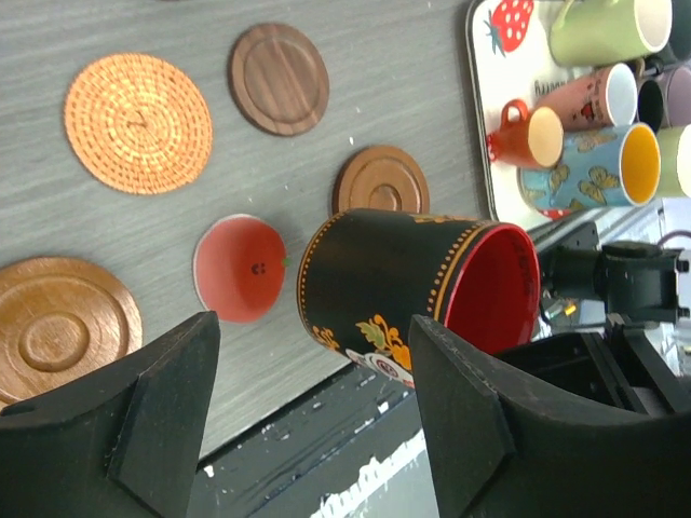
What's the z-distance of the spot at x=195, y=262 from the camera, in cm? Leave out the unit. 35
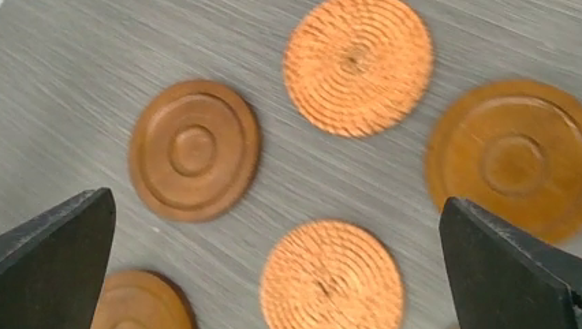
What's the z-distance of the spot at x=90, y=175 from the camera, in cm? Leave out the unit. 48
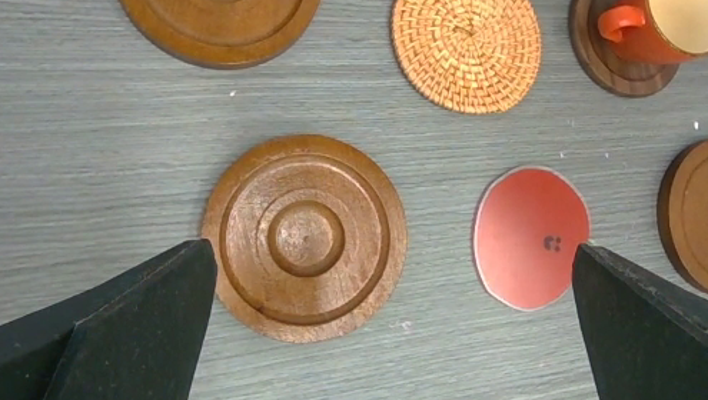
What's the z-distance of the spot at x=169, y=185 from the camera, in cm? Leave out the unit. 32
